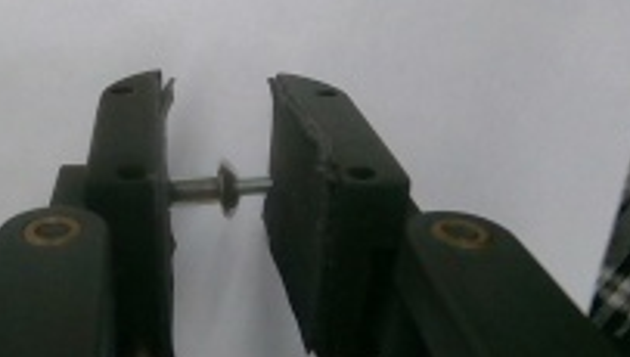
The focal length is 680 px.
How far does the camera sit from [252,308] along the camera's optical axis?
13.1cm

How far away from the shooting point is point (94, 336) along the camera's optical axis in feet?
0.200

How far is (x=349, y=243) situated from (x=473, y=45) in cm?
7.9

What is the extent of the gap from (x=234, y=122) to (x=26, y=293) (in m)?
0.075

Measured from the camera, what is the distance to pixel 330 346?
0.095 m

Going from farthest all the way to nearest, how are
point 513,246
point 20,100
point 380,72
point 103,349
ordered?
point 380,72 > point 20,100 > point 513,246 > point 103,349

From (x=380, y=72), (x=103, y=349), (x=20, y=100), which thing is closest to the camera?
(x=103, y=349)

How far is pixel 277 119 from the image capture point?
11.3 centimetres

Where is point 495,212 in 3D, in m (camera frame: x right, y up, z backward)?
(0.036, -0.007, -0.151)

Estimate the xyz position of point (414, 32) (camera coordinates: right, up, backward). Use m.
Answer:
(0.020, 0.031, -0.150)

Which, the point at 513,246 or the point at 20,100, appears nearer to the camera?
the point at 513,246

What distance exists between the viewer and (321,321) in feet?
0.308

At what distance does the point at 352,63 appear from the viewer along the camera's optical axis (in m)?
0.145

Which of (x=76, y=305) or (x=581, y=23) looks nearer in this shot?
(x=76, y=305)

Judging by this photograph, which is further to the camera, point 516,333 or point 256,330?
point 256,330

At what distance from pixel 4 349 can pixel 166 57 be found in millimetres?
85

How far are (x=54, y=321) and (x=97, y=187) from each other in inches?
0.97

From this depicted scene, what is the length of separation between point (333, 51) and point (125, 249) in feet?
0.244

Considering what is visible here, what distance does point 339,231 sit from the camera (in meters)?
0.089

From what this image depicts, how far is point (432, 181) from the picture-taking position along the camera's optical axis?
0.147 meters

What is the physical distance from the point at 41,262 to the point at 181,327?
0.060 metres

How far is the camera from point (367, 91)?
0.145 m

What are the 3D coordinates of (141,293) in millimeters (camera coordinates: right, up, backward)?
(-23, -15, -87)
